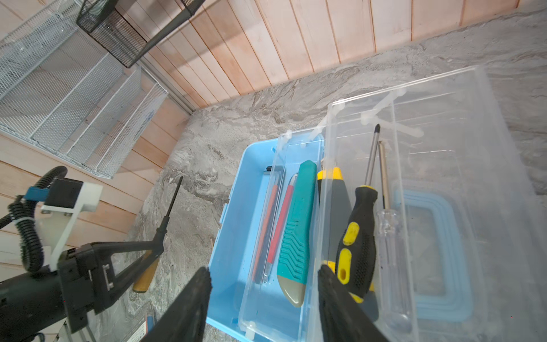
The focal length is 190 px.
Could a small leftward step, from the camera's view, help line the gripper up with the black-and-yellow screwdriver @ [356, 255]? no
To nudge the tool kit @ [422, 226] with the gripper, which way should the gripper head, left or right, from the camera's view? right
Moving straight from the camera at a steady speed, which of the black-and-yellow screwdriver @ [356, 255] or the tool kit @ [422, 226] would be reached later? the tool kit
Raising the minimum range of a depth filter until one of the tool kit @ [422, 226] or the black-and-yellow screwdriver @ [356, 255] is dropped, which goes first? the black-and-yellow screwdriver
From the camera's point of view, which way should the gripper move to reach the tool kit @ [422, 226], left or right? right
